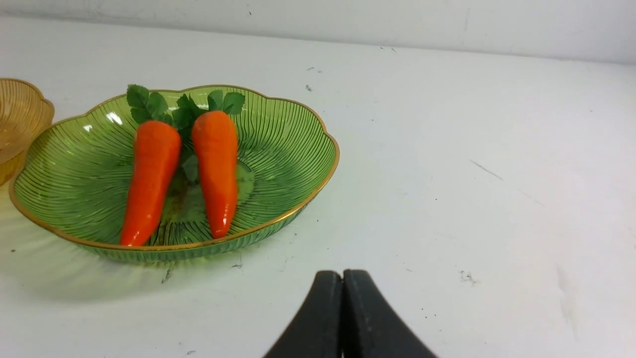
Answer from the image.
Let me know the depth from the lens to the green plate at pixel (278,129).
45.7 centimeters
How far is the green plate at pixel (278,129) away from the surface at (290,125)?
1.5 centimeters
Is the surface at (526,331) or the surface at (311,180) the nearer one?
The surface at (526,331)
